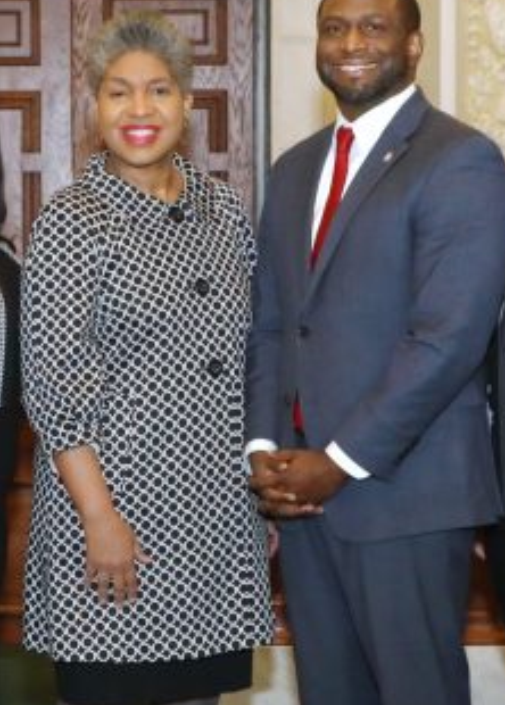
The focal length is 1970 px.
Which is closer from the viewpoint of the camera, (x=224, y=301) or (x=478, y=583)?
(x=224, y=301)

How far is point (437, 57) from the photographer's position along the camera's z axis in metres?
7.34

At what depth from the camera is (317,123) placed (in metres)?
7.44

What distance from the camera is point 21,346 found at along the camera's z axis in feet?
10.7

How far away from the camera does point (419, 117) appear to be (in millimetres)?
3281

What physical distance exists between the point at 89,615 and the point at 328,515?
427 millimetres

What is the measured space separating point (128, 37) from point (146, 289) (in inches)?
17.2

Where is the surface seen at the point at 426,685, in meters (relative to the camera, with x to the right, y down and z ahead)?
(0.28, 0.54, 3.23)

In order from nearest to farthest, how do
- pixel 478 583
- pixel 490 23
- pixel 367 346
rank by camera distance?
pixel 367 346, pixel 478 583, pixel 490 23

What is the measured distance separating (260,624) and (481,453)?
0.49 metres

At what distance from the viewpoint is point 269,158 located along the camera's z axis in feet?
24.8

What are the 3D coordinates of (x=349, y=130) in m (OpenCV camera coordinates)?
(0.16, -0.37, 3.33)

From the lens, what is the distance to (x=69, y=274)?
3.21 meters

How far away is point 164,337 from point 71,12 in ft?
15.0

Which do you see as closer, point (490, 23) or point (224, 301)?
point (224, 301)

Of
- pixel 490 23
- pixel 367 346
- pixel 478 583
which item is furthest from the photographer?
pixel 490 23

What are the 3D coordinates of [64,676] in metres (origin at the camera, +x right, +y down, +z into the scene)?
(-0.32, 0.55, 3.31)

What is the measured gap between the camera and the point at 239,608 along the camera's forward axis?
3.35 meters

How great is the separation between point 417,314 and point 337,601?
0.54 meters

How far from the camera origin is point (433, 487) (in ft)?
10.4

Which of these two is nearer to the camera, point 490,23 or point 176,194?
point 176,194

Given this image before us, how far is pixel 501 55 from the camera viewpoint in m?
7.29

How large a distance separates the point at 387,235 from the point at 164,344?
41 centimetres
